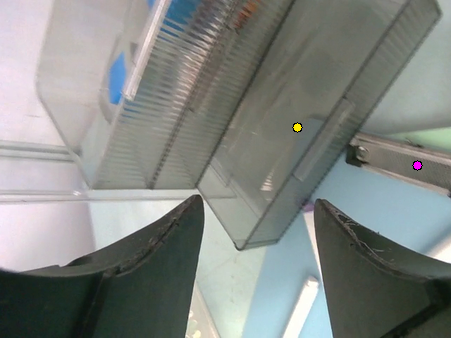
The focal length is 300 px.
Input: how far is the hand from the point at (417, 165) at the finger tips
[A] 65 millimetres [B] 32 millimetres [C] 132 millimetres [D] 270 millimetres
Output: C
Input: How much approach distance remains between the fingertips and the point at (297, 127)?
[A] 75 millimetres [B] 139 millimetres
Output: B
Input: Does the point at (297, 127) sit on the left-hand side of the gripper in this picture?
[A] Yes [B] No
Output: B
